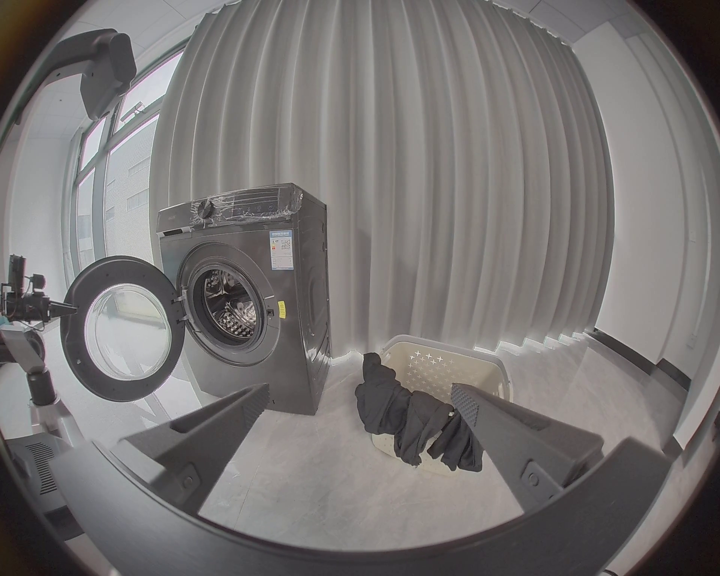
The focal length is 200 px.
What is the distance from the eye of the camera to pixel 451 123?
73.8cm

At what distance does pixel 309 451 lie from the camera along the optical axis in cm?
53.5

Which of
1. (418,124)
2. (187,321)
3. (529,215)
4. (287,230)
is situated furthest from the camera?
(529,215)

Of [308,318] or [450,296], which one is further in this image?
[450,296]

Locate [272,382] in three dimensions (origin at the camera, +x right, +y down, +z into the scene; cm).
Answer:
(-32.4, 35.1, 63.7)

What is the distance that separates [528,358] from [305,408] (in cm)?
133.0

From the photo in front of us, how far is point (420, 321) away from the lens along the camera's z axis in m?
1.011

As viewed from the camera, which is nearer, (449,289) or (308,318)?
(308,318)

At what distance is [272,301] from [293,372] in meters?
0.260

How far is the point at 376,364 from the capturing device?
0.518 meters

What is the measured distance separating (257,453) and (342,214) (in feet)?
3.438

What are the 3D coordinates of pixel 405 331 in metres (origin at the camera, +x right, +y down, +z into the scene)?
(0.249, 0.245, 1.047)

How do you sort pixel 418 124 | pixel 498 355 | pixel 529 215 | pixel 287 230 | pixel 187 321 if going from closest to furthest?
pixel 287 230
pixel 187 321
pixel 418 124
pixel 529 215
pixel 498 355

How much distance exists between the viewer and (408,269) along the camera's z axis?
962 millimetres

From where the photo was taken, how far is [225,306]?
2.865 ft

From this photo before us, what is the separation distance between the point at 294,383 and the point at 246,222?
54.7 cm

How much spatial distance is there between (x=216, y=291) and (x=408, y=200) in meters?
1.050

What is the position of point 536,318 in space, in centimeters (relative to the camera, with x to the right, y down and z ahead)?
(118.5, 21.1, 102.6)

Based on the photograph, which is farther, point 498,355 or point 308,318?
point 498,355

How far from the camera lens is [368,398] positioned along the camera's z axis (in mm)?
441

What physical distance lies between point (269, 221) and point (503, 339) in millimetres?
1461

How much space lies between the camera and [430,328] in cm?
104.9

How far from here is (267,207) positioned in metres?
0.472
